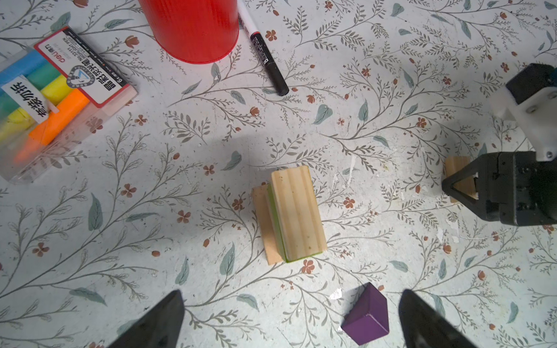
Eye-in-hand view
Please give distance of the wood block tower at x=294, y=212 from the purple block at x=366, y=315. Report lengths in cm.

15.0

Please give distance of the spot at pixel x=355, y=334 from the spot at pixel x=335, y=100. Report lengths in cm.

26.7

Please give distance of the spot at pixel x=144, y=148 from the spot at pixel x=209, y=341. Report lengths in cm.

20.3

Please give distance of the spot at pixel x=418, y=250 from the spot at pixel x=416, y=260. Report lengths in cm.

1.3

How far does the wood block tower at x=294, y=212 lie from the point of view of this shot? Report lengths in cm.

15.4

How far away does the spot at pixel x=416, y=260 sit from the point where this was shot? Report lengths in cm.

26.3

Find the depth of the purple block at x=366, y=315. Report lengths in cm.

21.7

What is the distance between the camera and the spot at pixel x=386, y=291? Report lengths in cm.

25.1

